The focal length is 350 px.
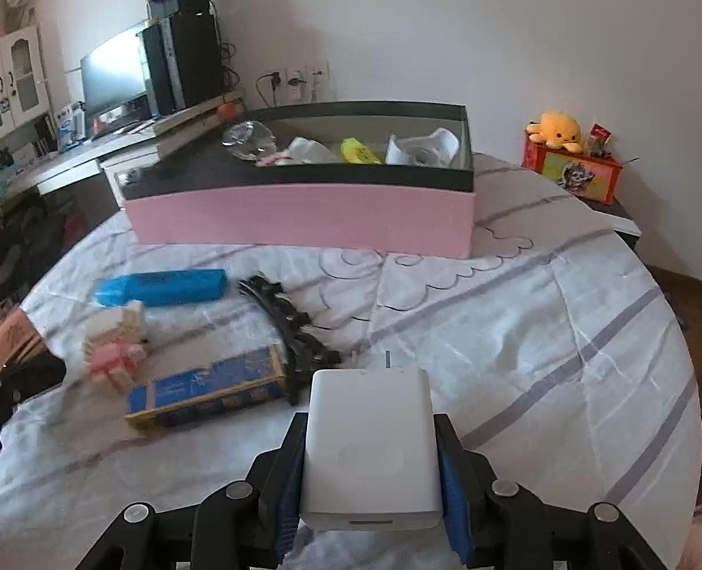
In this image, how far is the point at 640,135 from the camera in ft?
3.009

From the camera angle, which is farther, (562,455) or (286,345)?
(286,345)

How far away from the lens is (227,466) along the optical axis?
119 mm

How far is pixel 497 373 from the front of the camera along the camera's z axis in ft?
0.462

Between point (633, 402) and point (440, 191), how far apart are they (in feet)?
0.493

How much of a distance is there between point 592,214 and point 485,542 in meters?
0.300

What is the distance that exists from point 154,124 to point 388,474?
45.28 inches

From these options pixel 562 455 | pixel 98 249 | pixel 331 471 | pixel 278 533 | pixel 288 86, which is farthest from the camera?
pixel 288 86

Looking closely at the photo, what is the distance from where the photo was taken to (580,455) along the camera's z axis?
10.4 cm

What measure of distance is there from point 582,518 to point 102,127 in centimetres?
209.4

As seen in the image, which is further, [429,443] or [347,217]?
[347,217]

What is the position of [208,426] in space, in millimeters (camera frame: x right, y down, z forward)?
(-62, 59, 134)

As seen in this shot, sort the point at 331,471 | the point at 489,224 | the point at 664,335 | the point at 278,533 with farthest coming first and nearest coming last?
the point at 489,224
the point at 664,335
the point at 331,471
the point at 278,533

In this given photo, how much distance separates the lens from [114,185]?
99.7 cm

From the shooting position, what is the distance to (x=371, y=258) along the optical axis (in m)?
0.218

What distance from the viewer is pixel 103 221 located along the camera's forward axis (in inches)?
76.04

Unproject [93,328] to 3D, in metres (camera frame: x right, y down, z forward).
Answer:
(-0.143, 0.018, 0.157)

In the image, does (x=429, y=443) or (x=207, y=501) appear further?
(x=429, y=443)

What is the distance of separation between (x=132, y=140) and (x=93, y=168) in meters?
0.255

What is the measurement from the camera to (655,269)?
118.9 centimetres

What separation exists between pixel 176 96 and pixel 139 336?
1.172m

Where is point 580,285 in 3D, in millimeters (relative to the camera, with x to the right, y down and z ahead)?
(139, -4, 183)

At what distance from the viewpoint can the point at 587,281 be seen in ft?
0.607
